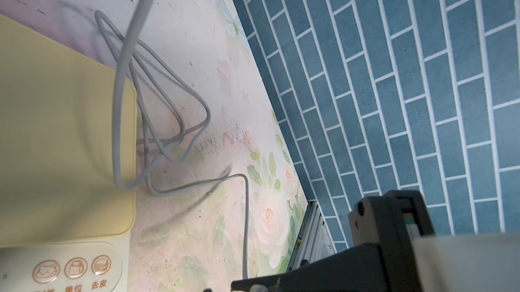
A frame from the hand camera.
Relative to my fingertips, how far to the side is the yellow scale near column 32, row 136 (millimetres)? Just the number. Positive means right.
-128
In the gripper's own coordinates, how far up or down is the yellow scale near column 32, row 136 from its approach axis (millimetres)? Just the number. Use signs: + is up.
50
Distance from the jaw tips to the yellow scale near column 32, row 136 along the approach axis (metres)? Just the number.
0.061
